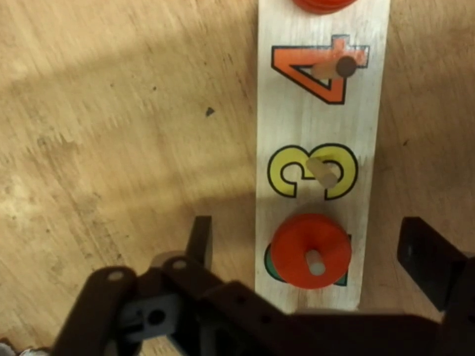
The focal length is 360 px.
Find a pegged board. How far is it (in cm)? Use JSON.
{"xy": [317, 114], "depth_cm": 16.9}
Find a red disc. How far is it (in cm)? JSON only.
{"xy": [308, 233], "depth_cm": 16.6}
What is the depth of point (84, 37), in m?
0.166
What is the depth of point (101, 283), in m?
0.103
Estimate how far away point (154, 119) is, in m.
0.175
